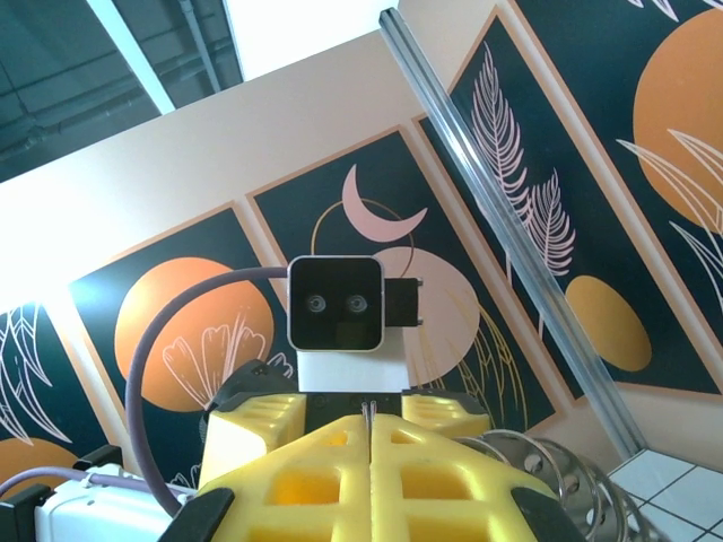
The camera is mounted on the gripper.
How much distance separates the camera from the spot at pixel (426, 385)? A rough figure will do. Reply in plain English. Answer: Maybe 80 cm.
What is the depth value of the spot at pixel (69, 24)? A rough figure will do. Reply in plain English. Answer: The camera is 256 cm from the spot at pixel (69, 24).
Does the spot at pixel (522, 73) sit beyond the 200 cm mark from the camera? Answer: No.
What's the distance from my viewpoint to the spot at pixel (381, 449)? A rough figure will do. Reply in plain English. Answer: About 7 cm from the camera.
